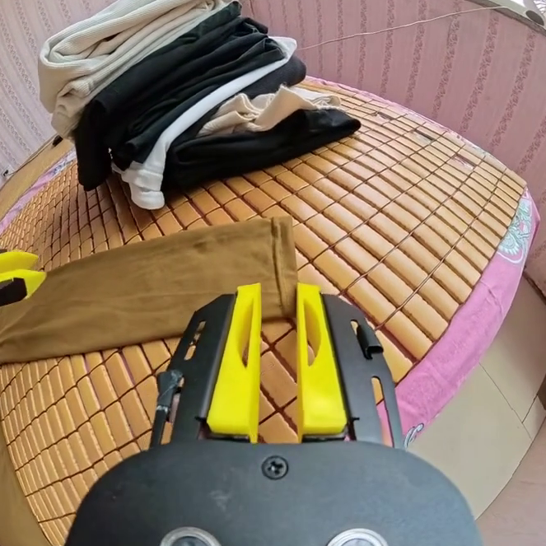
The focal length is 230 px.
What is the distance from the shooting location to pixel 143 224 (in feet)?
0.764

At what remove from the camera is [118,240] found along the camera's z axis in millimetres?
227

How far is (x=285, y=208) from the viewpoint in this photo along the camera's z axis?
217mm

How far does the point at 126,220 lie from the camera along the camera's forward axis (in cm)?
24.2

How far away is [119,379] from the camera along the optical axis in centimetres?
14.8

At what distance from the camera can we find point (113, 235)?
0.233 metres

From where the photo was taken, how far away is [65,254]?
0.770 ft

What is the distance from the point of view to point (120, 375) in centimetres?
14.9
